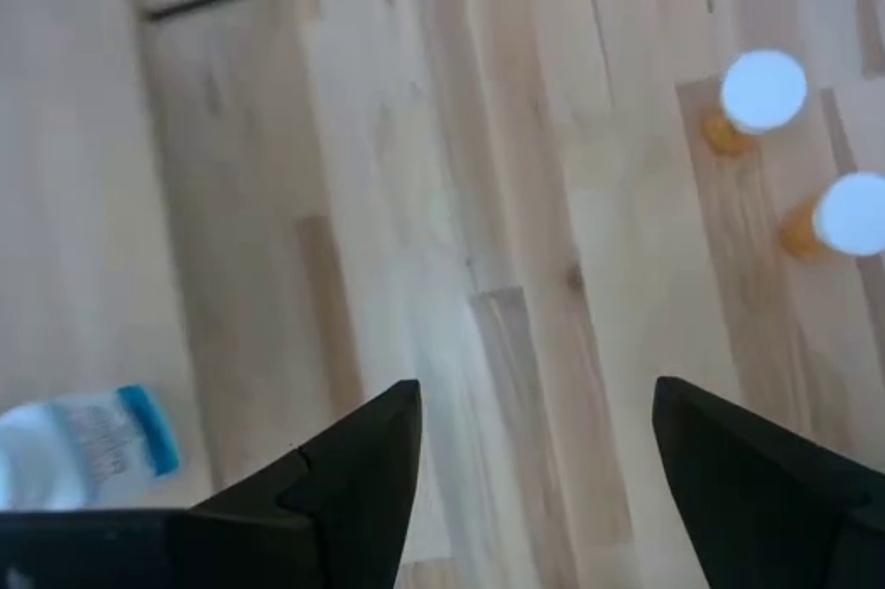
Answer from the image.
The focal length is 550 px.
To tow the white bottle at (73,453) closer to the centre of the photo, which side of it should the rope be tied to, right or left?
right
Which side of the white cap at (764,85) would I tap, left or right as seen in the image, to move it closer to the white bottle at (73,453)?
right
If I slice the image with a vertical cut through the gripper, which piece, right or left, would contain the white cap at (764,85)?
right
